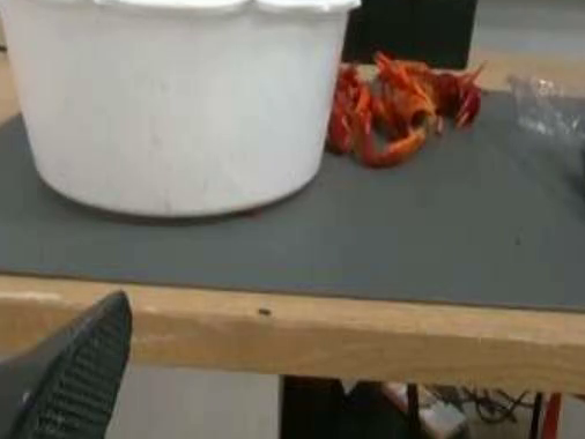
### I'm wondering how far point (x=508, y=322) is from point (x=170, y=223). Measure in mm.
Just about 182 millimeters.

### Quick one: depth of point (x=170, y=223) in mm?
About 316 millimeters.

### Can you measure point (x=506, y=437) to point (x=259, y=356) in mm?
Straight line: 1328 millimeters.

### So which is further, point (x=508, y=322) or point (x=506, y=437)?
The more distant is point (x=506, y=437).

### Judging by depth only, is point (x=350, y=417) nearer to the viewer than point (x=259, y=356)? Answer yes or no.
no

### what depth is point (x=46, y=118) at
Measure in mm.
About 309 millimeters.

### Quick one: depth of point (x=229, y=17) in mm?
Roughly 274 millimeters.

